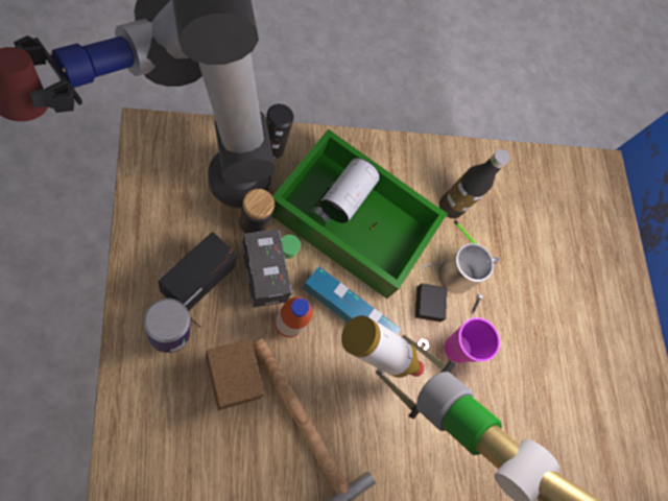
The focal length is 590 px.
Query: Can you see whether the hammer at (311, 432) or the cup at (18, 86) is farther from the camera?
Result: The hammer.
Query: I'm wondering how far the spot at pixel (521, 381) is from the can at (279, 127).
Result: 70.0 cm.
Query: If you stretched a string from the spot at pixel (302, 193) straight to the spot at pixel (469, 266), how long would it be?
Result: 38.5 cm.
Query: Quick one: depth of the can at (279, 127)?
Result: 112.1 cm.
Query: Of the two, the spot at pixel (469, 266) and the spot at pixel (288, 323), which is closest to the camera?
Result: The spot at pixel (288, 323).
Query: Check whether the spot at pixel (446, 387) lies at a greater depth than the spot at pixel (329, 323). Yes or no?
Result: No.
